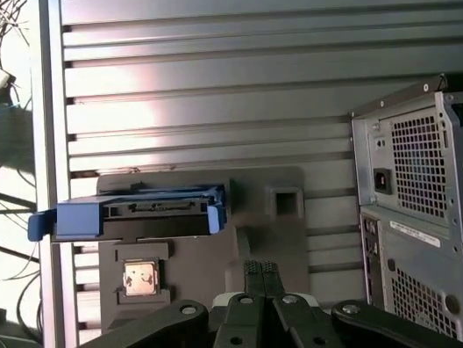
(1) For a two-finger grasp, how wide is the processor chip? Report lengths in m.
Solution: 0.033
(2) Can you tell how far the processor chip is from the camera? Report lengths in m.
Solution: 0.347
